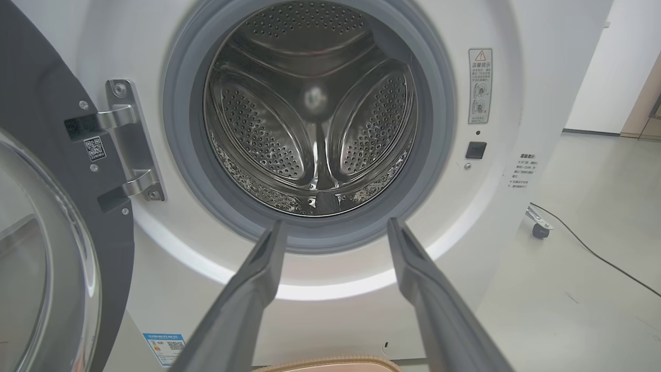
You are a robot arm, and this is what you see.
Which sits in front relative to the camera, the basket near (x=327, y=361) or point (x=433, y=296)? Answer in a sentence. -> Comparing the basket near (x=327, y=361) and point (x=433, y=296), the smaller distance from the camera belongs to point (x=433, y=296).
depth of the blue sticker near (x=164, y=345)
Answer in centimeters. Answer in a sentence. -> Looking through the camera, the blue sticker near (x=164, y=345) is about 41.3 centimeters away.
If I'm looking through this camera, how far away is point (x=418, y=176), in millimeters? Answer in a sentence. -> Seen from the camera, point (x=418, y=176) lies at a depth of 321 millimeters.
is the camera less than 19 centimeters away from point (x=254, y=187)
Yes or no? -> No
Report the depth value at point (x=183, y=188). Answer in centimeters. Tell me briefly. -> The z-distance from the camera to point (x=183, y=188) is 30.7 centimeters.
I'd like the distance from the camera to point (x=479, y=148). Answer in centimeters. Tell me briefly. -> The camera sees point (x=479, y=148) at a depth of 30.7 centimeters.
